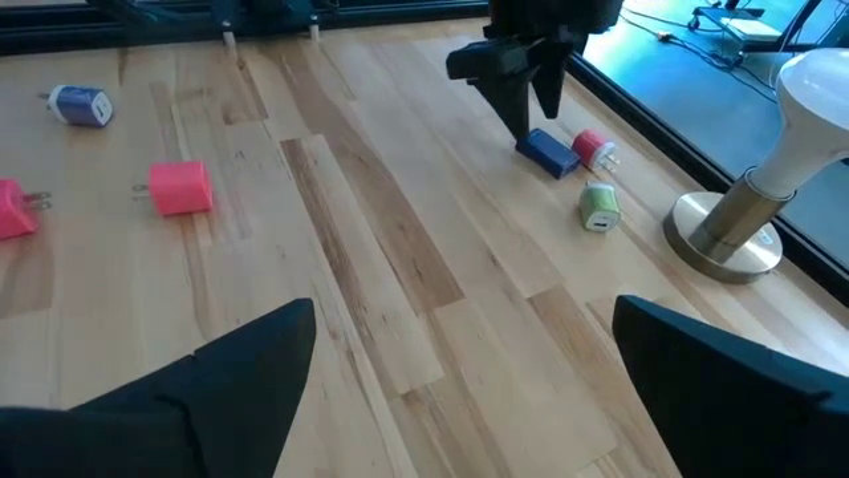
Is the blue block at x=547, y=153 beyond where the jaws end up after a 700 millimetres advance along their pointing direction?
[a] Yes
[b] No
[b]

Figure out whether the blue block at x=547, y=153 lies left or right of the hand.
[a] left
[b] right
[b]

